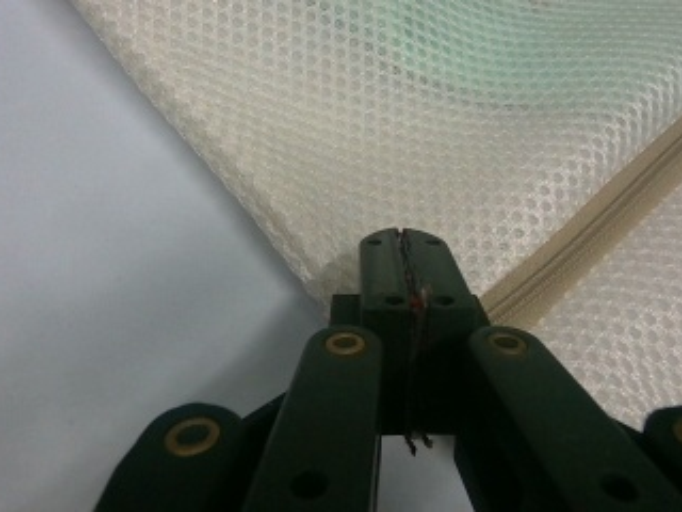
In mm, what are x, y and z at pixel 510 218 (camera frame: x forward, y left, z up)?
(113, -42, 9)

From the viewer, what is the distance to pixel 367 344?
6.9 centimetres

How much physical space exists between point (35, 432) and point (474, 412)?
0.087 m

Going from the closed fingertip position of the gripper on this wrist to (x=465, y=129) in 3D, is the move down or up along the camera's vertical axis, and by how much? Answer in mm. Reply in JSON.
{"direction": "up", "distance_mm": 40}

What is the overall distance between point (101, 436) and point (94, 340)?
21 mm

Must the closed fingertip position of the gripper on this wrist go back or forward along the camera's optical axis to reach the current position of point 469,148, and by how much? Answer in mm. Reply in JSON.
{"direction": "forward", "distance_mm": 22}

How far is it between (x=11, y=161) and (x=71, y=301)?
42 millimetres

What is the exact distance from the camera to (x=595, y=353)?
0.099 meters

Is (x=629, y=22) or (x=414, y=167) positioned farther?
(x=629, y=22)

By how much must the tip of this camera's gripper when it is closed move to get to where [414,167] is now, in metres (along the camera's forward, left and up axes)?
(0.018, -0.007, 0.027)

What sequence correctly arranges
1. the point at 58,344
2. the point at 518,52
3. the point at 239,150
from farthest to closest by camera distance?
the point at 518,52
the point at 239,150
the point at 58,344

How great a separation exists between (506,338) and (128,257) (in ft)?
0.286

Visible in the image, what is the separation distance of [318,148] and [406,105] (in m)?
0.031

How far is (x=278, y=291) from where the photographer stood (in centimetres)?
11.2

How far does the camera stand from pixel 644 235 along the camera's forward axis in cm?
13.1

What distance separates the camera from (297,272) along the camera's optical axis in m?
0.110

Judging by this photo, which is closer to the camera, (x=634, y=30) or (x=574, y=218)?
(x=574, y=218)

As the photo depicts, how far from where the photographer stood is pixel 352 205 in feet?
0.391

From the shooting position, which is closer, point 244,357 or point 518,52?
point 244,357

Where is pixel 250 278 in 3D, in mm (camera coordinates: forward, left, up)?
(112, 22, -5)

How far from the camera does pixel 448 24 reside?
147 mm

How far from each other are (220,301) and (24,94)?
3.15 inches

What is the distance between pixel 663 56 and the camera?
0.147 meters

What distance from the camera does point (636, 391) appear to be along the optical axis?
9.7 cm

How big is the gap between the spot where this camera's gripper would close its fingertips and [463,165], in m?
0.040

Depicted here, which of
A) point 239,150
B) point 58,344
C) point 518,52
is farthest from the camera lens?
point 518,52

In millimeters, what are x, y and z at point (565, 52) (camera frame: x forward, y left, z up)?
(149, -74, 67)
